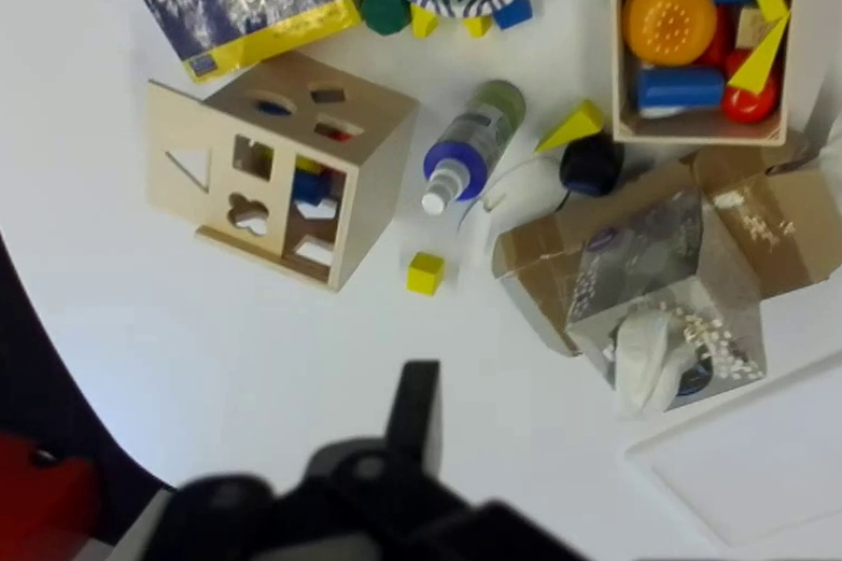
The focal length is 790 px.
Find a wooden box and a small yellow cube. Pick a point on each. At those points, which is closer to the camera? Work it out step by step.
Wooden box: at (373, 195), depth ≈ 70.6 cm
Small yellow cube: at (425, 276), depth ≈ 83.6 cm
Depths: 70.6 < 83.6
Answer: wooden box
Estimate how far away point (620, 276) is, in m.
0.621
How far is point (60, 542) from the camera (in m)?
2.846
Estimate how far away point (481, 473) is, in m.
1.030
